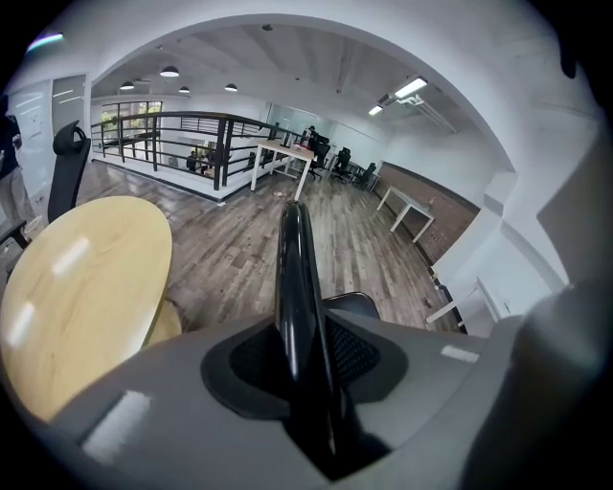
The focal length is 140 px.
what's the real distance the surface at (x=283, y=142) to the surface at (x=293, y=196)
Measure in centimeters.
roughly 91.4 cm

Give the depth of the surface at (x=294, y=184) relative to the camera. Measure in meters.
roughly 2.978 m

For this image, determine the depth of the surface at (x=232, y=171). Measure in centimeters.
roughly 185.7 cm

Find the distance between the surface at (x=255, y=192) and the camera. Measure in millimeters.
roughly 2099 mm

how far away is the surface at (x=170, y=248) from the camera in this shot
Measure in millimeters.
roughly 239 mm

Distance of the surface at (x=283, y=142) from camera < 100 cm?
no

